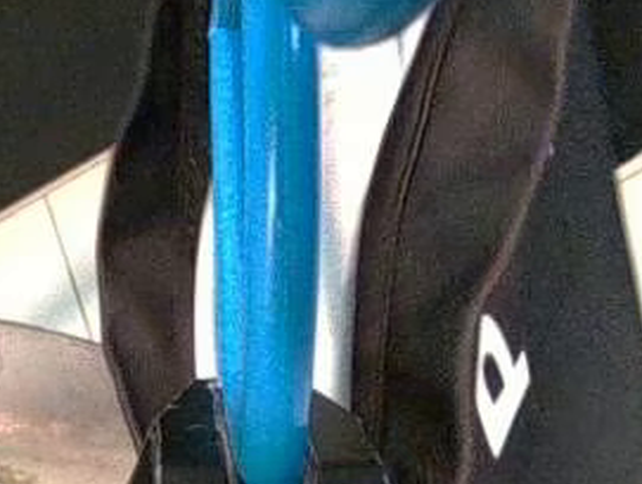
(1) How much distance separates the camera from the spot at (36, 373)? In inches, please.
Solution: It's 17.2 inches away.
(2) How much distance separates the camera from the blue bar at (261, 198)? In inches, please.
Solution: It's 3.0 inches away.
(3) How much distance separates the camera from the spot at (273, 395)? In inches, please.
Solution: It's 3.1 inches away.
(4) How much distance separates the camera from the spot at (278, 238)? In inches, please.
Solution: It's 3.0 inches away.
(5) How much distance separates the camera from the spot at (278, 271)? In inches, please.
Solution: It's 3.0 inches away.
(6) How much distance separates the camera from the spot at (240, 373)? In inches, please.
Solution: It's 3.1 inches away.
